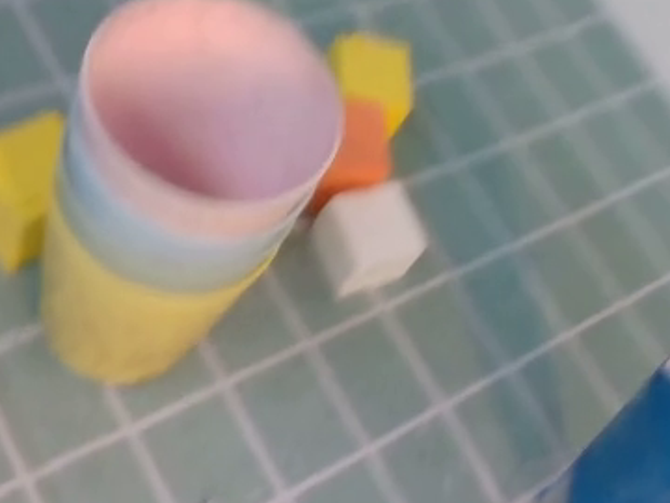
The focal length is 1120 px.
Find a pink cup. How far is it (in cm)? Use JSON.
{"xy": [209, 108], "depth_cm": 37.8}
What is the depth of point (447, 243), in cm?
53.0
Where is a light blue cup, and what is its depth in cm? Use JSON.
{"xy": [151, 256], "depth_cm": 33.5}
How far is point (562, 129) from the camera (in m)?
0.616
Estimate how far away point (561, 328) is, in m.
0.532
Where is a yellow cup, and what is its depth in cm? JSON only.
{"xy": [118, 330], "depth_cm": 37.7}
